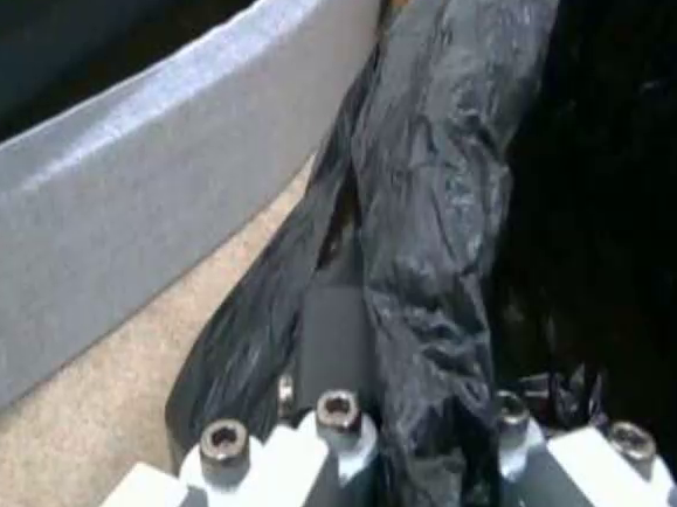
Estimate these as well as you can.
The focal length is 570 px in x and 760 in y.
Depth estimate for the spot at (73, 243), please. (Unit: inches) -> 19.9
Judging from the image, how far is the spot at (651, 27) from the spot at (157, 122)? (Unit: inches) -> 16.9
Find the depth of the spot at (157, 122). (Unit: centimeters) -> 52.3
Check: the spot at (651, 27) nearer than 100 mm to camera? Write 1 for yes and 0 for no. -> 0
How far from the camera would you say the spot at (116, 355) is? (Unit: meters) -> 0.574
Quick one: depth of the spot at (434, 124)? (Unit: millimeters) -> 116
